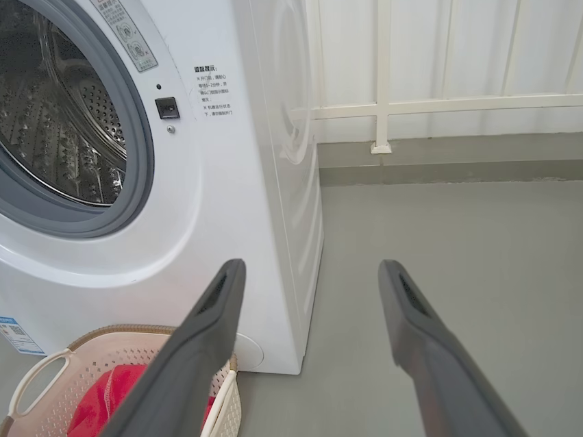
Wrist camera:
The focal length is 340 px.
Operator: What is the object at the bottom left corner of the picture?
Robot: It is a light pink basket with red fabric inside.
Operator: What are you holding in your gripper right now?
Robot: Nothing, my gripper is open and empty.
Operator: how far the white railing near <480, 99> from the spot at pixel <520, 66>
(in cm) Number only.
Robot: 17.0
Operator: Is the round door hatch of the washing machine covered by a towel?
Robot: No, it isn't covered.
